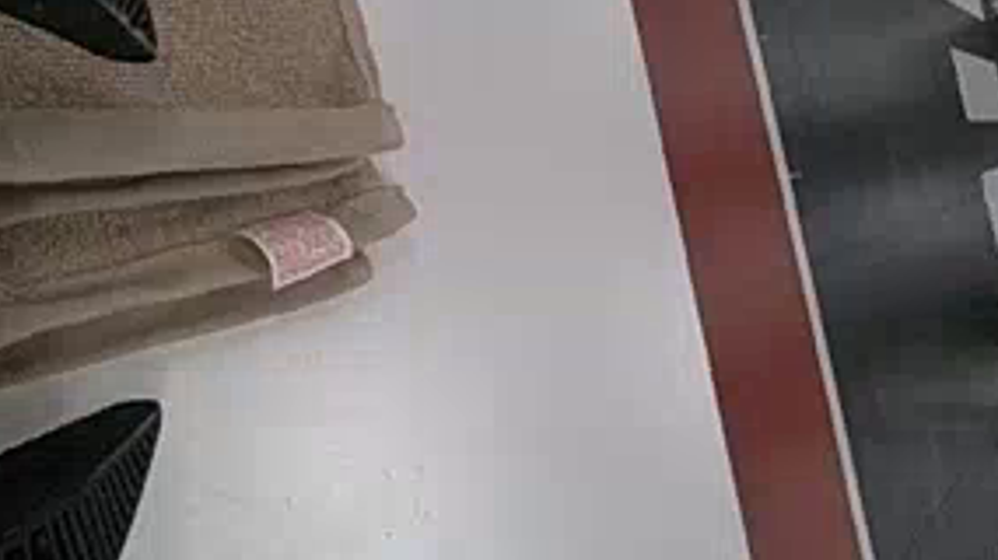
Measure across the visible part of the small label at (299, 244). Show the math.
Actual size ≈ 2.0 cm
Opposite edges: (287, 218), (313, 275)
Size in pixels = √((313 - 287)² + (275 - 218)²) = 63 px
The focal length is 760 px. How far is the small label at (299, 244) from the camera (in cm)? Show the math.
Depth = focal length · actual size / size in pixels = 760 · 2.0 / 63 = 24.1 cm
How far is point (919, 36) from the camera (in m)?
4.749
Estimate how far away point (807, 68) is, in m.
3.191
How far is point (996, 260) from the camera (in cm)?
511.2
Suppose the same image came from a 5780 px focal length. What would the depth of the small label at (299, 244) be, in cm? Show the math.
Depth = focal length · actual size / size in pixels = 5780 · 2.0 / 63 = 183.5 cm
